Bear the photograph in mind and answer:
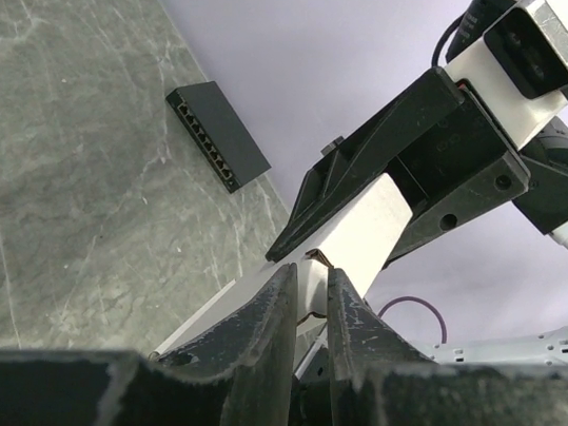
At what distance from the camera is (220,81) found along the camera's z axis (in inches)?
31.79

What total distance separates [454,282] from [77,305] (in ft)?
1.871

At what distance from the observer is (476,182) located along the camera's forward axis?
217 millimetres

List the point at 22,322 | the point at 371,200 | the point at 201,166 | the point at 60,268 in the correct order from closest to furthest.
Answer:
the point at 371,200
the point at 22,322
the point at 60,268
the point at 201,166

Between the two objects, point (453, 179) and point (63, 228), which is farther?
point (63, 228)

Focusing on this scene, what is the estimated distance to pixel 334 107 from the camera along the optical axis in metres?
0.737

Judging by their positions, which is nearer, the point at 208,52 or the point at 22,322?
the point at 22,322

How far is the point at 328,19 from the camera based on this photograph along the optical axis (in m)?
0.701

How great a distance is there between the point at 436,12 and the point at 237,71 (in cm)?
33.7

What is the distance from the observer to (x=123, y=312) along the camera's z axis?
17.63 inches

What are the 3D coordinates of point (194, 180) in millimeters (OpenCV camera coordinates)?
(-116, -42, 616)

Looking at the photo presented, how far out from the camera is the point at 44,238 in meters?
0.423

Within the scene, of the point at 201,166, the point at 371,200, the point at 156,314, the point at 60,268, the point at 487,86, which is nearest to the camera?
the point at 371,200

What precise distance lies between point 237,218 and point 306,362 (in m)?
0.219

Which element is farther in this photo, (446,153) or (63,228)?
(63,228)

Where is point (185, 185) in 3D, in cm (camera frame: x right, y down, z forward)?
(-12.3, -3.5, 59.9)

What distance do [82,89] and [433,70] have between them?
44.7 cm

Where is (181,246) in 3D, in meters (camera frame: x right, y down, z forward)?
(-0.117, 0.039, 0.545)

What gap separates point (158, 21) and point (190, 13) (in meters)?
0.091

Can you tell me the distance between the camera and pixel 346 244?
0.168 m

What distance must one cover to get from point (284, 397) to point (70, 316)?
0.357 meters

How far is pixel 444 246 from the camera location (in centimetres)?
73.0

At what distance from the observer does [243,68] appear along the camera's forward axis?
0.783 meters
